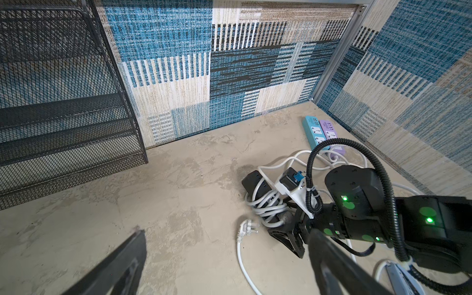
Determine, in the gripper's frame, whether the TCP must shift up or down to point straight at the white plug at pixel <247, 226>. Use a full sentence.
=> For pointing at the white plug at pixel <247, 226>, the required vertical shift in the gripper's own frame is down.
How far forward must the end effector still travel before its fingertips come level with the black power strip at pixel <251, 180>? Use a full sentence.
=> Moving straight along its axis, the tool tip reaches the level of the black power strip at pixel <251, 180> after 27 cm.
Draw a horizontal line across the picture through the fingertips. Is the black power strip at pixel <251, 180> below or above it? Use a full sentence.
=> The black power strip at pixel <251, 180> appears above the fingertips in the picture.
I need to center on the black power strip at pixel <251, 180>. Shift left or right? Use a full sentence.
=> Relative to the gripper, the black power strip at pixel <251, 180> is on the right.
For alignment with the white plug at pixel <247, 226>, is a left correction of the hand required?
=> nope
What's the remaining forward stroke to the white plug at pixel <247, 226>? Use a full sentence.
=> In the pointing direction, the distance still to close between the jaws and the white plug at pixel <247, 226> is 21 cm.
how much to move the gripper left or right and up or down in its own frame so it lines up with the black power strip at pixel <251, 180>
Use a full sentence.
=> Aligning the claw with the black power strip at pixel <251, 180> in the gripper's frame takes 6 cm right and 18 cm down.
